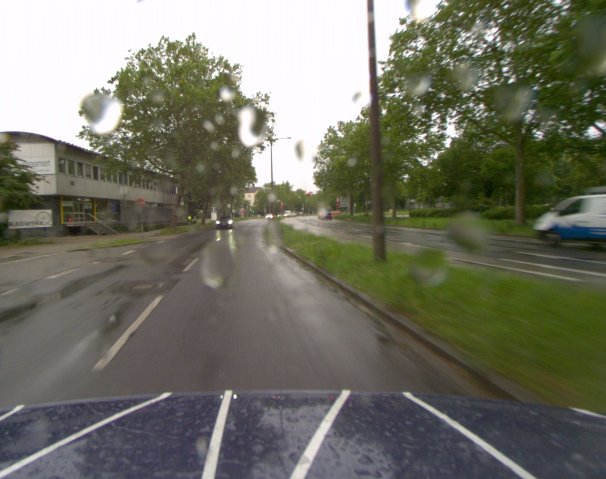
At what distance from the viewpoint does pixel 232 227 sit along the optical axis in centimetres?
3747

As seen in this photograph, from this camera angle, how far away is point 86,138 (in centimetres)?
2569

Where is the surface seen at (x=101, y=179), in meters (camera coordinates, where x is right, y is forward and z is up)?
(-22.41, 34.46, 6.50)

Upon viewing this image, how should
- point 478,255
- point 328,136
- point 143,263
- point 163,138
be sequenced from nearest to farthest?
1. point 143,263
2. point 478,255
3. point 163,138
4. point 328,136

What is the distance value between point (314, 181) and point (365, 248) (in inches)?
2346

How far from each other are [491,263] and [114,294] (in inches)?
411

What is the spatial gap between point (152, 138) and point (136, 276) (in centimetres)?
1949

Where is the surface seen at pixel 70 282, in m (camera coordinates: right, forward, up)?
(-6.07, 8.10, -1.16)

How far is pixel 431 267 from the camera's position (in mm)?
8858

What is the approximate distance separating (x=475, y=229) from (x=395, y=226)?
1058 cm

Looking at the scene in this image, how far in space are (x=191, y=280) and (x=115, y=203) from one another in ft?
123

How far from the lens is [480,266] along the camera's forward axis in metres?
11.0

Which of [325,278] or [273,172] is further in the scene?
[273,172]

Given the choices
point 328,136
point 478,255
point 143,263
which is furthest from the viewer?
point 328,136

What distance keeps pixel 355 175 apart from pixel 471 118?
22.1 meters

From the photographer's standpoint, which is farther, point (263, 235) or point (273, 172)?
point (273, 172)

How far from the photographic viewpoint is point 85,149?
97.1 feet

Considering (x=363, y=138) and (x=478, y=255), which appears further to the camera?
(x=363, y=138)

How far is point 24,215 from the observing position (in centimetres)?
1969

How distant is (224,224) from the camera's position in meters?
36.9

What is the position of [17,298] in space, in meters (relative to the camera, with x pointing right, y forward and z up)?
(-6.07, 6.37, -1.29)

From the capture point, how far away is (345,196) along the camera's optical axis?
3087 inches

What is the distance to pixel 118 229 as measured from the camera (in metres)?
35.0
